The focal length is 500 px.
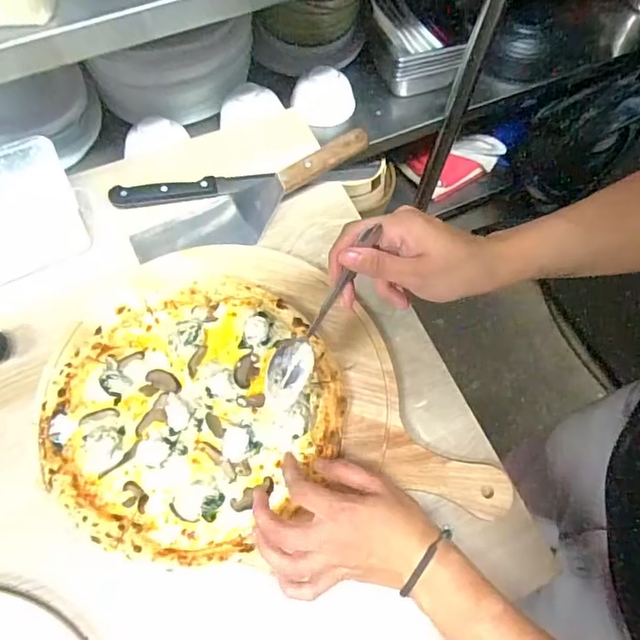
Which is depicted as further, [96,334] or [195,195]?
[195,195]

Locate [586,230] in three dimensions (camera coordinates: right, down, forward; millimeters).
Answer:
(194, -65, 361)

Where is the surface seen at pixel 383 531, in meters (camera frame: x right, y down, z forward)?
(0.047, 0.156, 0.366)

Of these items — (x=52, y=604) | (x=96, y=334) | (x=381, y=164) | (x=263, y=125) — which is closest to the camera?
(x=52, y=604)

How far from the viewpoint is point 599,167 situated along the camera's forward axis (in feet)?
3.709

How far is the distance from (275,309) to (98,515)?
9.58 inches

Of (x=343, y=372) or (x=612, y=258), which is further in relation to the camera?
(x=343, y=372)

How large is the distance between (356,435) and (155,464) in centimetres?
18.5

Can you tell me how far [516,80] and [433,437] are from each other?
76.9cm

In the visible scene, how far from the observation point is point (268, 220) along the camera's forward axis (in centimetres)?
58.0

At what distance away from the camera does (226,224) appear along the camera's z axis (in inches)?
22.77

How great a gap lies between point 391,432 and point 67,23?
1.614 ft

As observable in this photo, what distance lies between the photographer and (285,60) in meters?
0.905

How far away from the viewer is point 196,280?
1.697 feet

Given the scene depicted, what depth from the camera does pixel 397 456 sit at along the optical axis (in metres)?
0.464

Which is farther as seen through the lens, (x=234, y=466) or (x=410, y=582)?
(x=234, y=466)

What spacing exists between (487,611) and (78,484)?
13.68 inches

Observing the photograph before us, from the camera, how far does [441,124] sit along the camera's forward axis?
35.32 inches

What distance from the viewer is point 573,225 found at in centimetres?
36.2

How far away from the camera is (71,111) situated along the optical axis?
779 mm

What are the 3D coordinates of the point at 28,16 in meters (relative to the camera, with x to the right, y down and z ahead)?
(-0.265, -0.275, 0.450)

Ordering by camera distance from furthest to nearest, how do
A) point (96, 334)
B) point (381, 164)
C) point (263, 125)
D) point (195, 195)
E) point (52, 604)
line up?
point (381, 164)
point (263, 125)
point (195, 195)
point (96, 334)
point (52, 604)

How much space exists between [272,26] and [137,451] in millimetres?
749
